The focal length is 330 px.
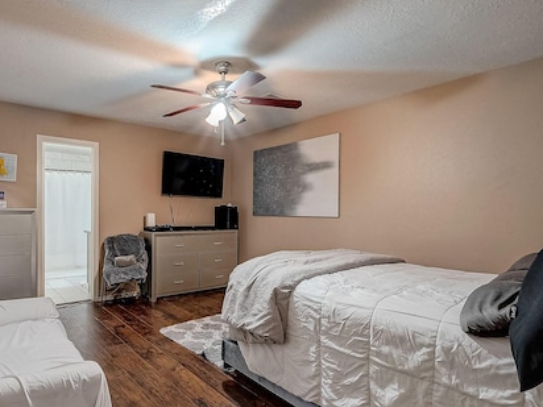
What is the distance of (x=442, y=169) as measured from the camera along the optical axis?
3496mm

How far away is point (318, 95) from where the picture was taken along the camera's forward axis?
12.0 feet

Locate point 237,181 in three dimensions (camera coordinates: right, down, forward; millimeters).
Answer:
(-606, -364, 5552)

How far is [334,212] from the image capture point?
4.30 meters

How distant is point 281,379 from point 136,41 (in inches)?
98.7

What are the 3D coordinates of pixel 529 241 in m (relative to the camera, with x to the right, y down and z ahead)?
(2.01, 0.32, 3.05)

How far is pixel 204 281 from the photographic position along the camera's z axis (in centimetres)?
479

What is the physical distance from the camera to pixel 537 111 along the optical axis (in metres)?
3.04

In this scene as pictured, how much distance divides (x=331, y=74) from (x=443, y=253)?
6.55 ft

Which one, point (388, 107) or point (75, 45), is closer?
point (75, 45)

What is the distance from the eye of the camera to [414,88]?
361cm

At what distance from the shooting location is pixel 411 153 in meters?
3.70

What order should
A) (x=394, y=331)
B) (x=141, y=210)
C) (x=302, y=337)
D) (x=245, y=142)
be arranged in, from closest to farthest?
1. (x=394, y=331)
2. (x=302, y=337)
3. (x=141, y=210)
4. (x=245, y=142)

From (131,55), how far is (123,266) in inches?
103

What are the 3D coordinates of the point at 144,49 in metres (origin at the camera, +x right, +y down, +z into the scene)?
(-0.97, -1.16, 2.44)

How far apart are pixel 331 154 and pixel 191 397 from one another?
3158mm

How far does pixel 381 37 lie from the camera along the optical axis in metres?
2.52

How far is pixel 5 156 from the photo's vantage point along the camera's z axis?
3.36 metres

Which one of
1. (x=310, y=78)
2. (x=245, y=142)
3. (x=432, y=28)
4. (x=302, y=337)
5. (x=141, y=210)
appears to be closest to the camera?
(x=302, y=337)

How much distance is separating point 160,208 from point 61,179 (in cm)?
231

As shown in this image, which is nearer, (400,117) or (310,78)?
(310,78)

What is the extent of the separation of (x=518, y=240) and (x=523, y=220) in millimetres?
166

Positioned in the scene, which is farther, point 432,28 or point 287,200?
point 287,200
